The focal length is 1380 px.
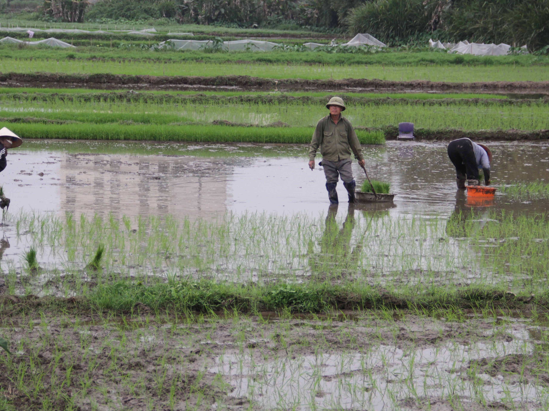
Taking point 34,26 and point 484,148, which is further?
point 34,26

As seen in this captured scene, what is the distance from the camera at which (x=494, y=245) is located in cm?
1176

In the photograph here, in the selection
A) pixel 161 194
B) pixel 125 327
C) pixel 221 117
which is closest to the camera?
pixel 125 327

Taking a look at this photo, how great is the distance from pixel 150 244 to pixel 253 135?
40.5 ft

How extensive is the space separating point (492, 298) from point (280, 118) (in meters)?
18.1

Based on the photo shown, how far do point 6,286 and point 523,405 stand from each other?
13.6 ft

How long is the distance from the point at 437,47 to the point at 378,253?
48.7 meters

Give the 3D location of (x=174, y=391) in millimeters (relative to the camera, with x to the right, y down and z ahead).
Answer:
(-462, 864, 6393)

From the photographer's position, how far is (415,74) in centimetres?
4279

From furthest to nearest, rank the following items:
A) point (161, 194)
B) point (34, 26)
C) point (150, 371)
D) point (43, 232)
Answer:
point (34, 26), point (161, 194), point (43, 232), point (150, 371)

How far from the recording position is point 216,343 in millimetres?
7562

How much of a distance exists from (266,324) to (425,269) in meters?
2.45

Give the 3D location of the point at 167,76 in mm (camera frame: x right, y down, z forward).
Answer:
(-2912, -3514, 37423)

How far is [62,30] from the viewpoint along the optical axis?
67.8 metres

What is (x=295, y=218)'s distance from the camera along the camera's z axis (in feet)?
44.4

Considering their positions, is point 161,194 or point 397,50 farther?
point 397,50

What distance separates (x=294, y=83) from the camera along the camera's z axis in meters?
37.2

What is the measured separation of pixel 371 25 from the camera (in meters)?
68.6

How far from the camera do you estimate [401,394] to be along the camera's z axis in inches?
257

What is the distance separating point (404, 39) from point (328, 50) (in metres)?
12.2

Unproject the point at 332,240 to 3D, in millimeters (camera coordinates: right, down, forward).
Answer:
(503, 307, 11946)

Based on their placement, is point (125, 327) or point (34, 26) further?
point (34, 26)

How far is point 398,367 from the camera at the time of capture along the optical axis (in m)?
7.11
